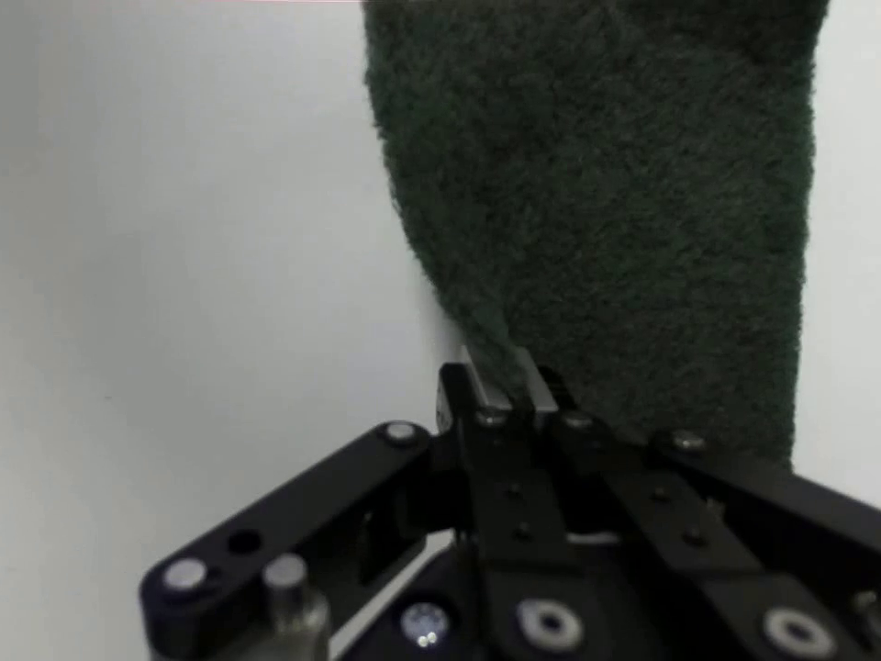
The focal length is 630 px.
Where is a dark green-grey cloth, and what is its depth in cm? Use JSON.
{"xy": [628, 220], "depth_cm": 15.6}
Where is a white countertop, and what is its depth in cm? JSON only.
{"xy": [94, 275], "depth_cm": 18.0}
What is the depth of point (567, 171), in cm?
15.7
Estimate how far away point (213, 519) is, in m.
0.203
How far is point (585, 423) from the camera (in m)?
0.126
